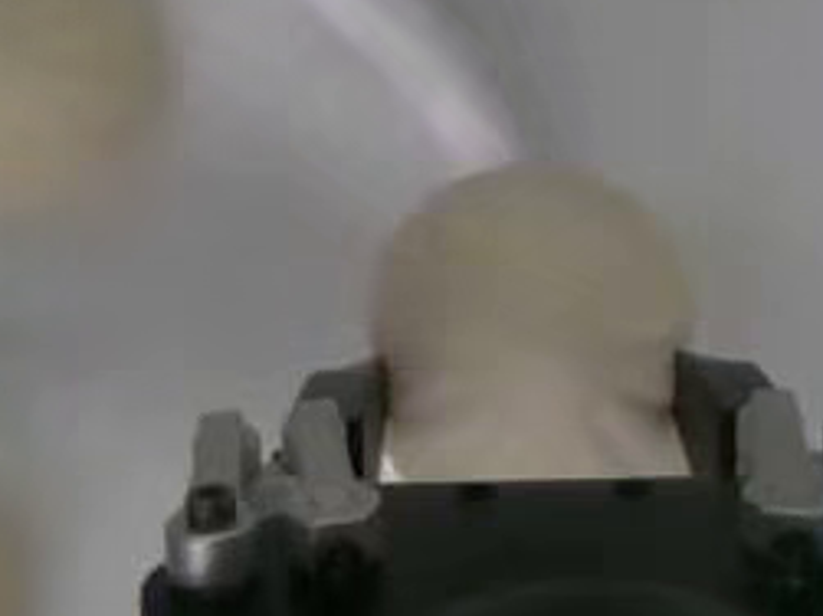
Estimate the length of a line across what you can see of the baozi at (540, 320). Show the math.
Real span ≈ 6.7 cm
Opposite edges: (374, 325), (689, 317)
Span in pixels = √((689 - 374)² + (325 - 317)²) = 315 px
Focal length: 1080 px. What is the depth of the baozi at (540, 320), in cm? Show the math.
Depth = focal length × real span / span in pixels = 1080 × 6.7 / 315 = 23.0 cm
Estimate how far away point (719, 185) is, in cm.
40.0
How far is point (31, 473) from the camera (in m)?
0.32
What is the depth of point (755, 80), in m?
0.41
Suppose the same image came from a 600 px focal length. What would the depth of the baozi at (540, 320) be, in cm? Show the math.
Depth = focal length × real span / span in pixels = 600 × 6.7 / 315 = 12.8 cm
